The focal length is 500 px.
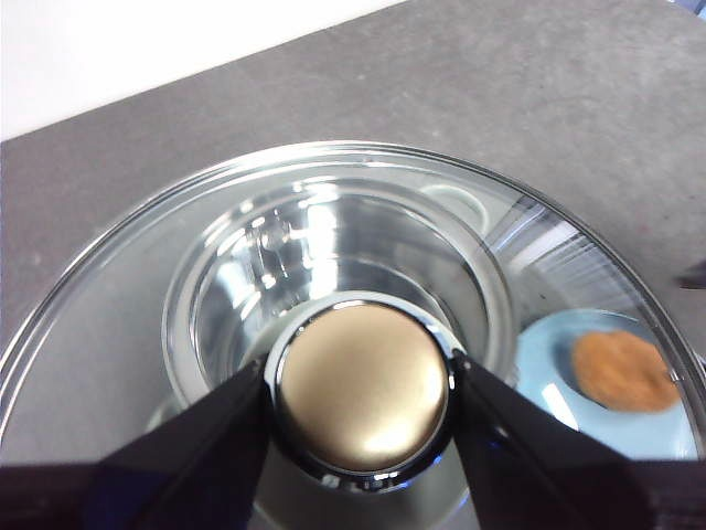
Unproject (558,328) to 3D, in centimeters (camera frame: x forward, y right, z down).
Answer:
(47.8, 18.8, 6.0)

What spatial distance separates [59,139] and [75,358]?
1.044ft

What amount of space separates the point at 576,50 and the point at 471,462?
2.674 ft

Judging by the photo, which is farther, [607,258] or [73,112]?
[73,112]

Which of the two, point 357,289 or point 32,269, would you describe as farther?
point 32,269

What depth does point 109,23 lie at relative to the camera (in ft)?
1.98

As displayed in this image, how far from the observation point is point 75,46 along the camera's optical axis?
59.9 centimetres

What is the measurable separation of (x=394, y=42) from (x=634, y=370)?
1.931 ft

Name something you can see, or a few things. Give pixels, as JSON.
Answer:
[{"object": "open steamer", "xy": [332, 253]}, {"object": "glass lid", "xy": [132, 309]}]

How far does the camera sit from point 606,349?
1.383ft

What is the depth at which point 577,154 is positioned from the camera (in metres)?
0.63

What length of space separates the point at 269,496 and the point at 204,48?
0.70m

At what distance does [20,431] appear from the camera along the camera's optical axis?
0.42 metres

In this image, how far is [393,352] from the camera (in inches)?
4.39

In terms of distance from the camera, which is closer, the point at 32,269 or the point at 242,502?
the point at 242,502

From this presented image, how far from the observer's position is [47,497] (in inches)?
2.09

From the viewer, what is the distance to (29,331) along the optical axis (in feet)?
0.62

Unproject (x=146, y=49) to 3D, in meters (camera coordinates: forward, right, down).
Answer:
(0.652, -0.278, -0.280)
